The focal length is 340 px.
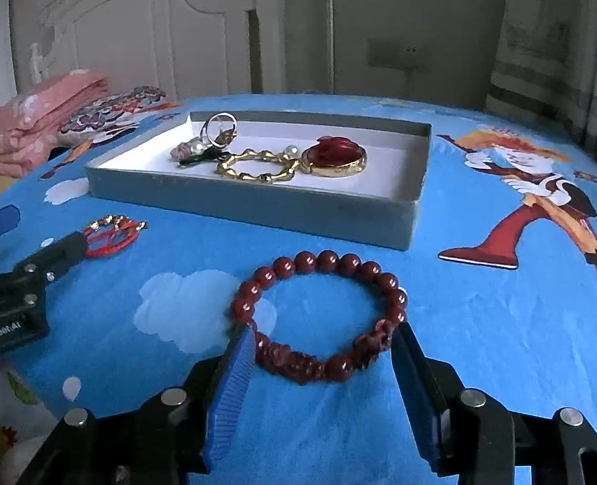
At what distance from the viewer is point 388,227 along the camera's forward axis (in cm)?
18.9

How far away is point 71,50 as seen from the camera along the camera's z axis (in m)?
1.187

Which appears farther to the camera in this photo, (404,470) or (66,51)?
(66,51)

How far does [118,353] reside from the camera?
14.4 centimetres

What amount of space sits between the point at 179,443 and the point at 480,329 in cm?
13.9

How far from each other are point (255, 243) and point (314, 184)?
0.271 ft

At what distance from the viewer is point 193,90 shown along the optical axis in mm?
1138

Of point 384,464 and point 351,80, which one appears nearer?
point 384,464

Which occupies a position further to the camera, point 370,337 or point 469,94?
point 469,94

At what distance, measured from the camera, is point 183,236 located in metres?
0.222

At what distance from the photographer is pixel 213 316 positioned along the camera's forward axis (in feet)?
0.535

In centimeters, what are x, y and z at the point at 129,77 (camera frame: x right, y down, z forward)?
(-71.4, -68.1, 117.5)

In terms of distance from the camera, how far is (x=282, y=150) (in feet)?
1.102

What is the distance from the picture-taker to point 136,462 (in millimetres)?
52

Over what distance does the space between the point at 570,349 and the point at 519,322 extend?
0.106 feet

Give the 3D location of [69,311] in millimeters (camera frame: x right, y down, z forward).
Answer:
(-137, 40, 167)

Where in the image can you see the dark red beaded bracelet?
(318,316)

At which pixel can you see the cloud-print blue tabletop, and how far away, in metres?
(514,354), 0.127 metres

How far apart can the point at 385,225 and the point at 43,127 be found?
132.6 centimetres
